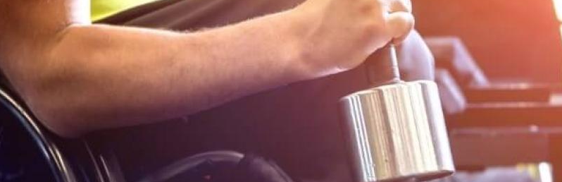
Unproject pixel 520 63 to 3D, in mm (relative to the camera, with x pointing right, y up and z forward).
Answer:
(2296, 264, 8966)

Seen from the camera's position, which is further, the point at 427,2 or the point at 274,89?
the point at 427,2

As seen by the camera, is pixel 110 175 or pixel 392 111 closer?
pixel 392 111

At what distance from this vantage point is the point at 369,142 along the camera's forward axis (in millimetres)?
708

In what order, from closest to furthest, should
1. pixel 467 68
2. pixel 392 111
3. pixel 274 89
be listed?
1. pixel 392 111
2. pixel 274 89
3. pixel 467 68

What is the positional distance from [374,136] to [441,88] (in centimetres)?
143

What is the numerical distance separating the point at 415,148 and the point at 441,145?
0.09 ft

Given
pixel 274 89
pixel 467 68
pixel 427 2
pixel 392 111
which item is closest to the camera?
pixel 392 111

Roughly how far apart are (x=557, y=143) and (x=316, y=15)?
1.63 m

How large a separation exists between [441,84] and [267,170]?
4.36 ft

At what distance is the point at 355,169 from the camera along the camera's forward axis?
2.39ft

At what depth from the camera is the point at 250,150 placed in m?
0.92

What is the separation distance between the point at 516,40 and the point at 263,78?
8554mm

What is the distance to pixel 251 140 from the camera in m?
0.91

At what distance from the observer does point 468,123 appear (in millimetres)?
2272

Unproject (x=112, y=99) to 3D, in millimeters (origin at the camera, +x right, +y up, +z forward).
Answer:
(-145, -8, 761)

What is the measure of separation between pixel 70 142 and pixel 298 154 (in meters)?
0.22

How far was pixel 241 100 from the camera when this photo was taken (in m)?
0.89

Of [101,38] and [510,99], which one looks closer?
[101,38]

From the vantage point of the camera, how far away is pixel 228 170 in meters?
0.91

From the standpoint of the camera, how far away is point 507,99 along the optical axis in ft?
7.92

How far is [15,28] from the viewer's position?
2.60 feet

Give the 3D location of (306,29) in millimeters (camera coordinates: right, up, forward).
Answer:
(20, 51, 745)
